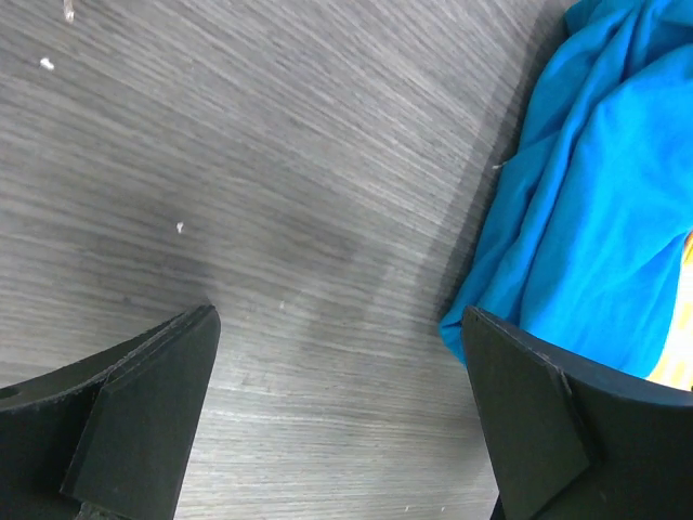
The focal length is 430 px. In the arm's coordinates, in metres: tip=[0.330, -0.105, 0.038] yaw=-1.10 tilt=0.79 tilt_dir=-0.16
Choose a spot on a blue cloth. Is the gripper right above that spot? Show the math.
Blue cloth: pixel (588, 224)
Going straight down, the gripper lands at: (304, 292)
Offset right in the image ~ 0.110 m
Offset up in the image ~ 0.025 m
Image right, in the arm's axes = (cos(yaw), sin(yaw)) = (cos(-1.10), sin(-1.10)) = (0.454, -0.891)
Image up, in the arm's axes = (-sin(yaw), cos(yaw)) = (0.891, 0.454)
Move = offset right * image right + offset up * image up = 0.110 * (0.454, -0.891) + 0.025 * (0.891, 0.454) = (0.072, -0.087) m
Target = tip + move = (0.330, -0.105) + (0.072, -0.087) = (0.402, -0.192) m
Distance to move = sqrt(0.072**2 + (-0.087)**2) = 0.113 m
Lined up (within 0.02 m)? 0.113 >= 0.02, so no
